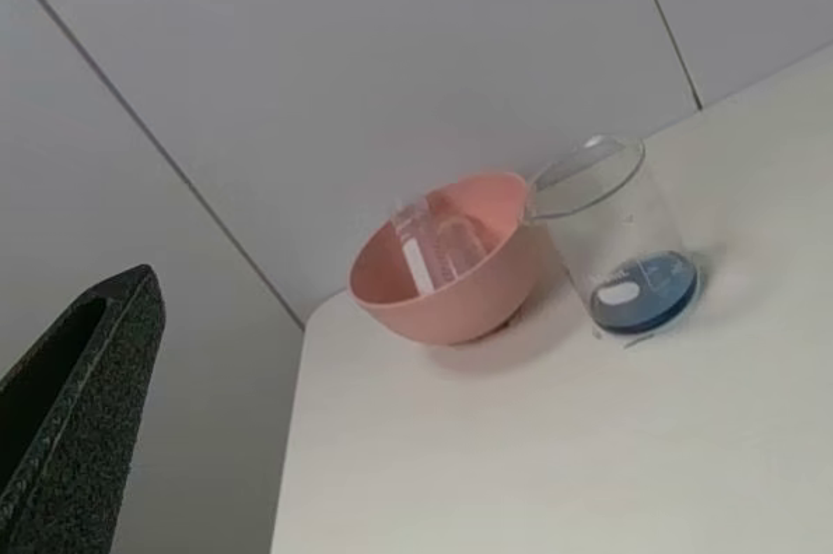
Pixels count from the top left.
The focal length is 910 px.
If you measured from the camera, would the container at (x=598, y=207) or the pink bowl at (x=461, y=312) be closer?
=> the container
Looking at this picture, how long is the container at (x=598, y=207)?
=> 12.5cm
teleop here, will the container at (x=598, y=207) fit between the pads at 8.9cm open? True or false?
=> true
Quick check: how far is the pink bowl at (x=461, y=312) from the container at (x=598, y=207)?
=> 13.2cm
